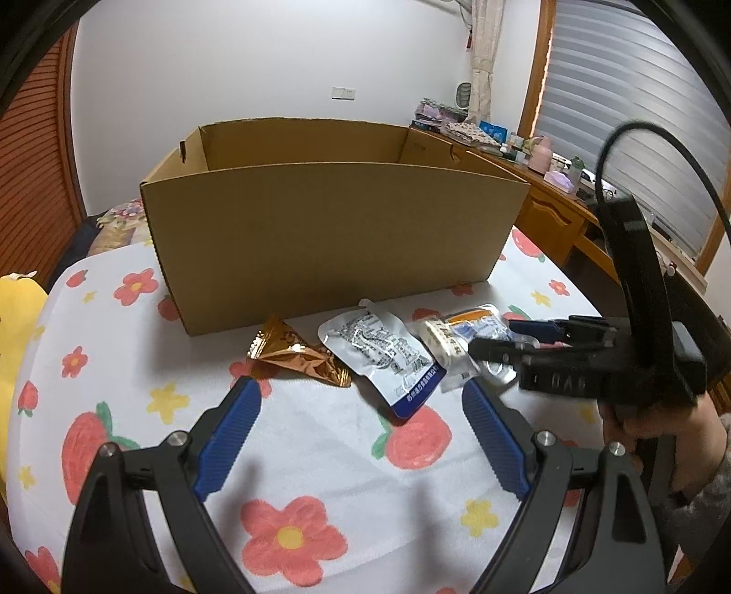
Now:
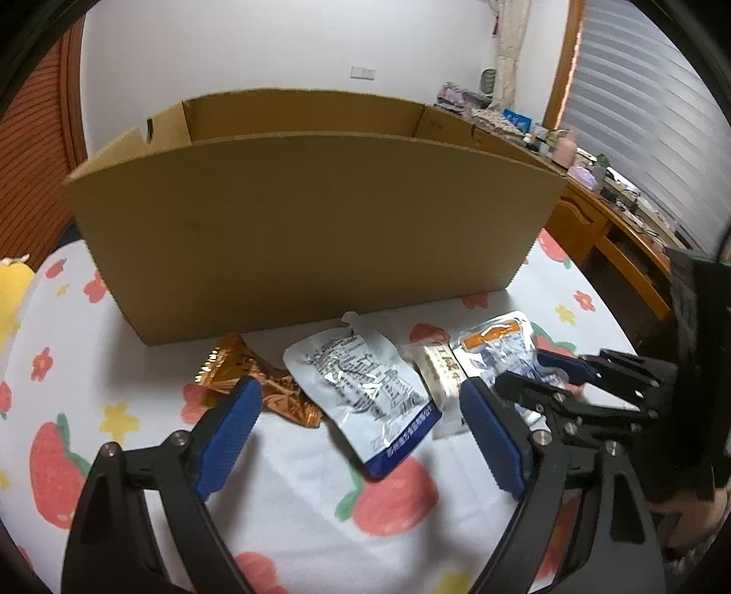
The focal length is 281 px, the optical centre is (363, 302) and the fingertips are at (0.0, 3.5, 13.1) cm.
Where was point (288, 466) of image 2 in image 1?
[328, 419]
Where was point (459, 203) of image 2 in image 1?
[443, 211]
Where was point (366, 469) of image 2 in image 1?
[393, 412]
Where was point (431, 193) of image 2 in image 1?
[422, 204]
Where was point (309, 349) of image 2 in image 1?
[337, 326]
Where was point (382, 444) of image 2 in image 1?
[403, 392]
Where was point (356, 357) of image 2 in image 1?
[374, 329]
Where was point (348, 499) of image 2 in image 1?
[380, 440]
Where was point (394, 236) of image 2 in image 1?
[397, 237]
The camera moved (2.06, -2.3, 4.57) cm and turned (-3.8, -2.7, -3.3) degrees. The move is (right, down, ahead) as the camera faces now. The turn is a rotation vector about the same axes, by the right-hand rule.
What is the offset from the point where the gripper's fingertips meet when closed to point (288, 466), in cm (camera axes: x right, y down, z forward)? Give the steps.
Match in image 1: (328, 419)
Lens distortion: too large to triangulate
Depth ~ 12.0 cm
Right of the camera ~ -3.8 cm
Down from the camera ~ 8.3 cm
Offset = (right, down, depth) - fingertips = (-3.8, 8.3, 12.0) - (0.0, 3.5, 13.1) = (-3.8, 4.8, -1.1) cm
Is that point where the fingertips would close? no
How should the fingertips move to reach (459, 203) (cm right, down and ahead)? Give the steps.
Match in image 1: (443, 211)
Lens distortion: small
Without the rotation = (443, 211) rotated by (3.8, 2.7, 3.3) degrees = (466, 194)
Parallax in y = 194 - 203 = -9 px, too small to triangulate
Depth ~ 14.2 cm
Right of the camera ~ 5.3 cm
Down from the camera ~ -5.5 cm
Offset = (right, down, depth) - fingertips = (5.3, -5.5, 14.2) - (0.0, 3.5, 13.1) = (5.3, -9.0, 1.1) cm
Is that point where the fingertips would close? no
